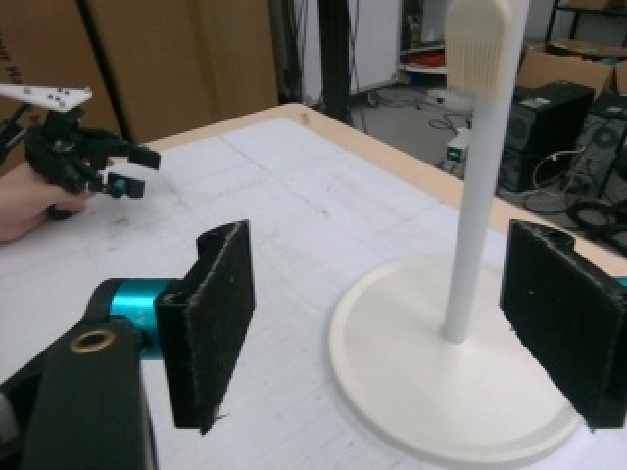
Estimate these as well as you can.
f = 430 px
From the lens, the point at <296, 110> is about 88 cm away.
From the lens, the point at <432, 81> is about 297 cm away.
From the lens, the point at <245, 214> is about 54 cm away.
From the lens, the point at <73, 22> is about 164 cm away.
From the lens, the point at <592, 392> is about 7 cm away.
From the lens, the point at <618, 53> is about 236 cm away.
